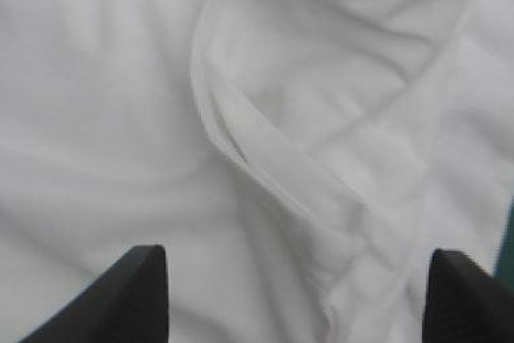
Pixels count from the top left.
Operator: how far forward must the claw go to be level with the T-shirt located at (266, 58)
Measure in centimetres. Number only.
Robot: 13.1
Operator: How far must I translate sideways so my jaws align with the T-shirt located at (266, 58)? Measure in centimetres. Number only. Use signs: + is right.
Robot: -1.0
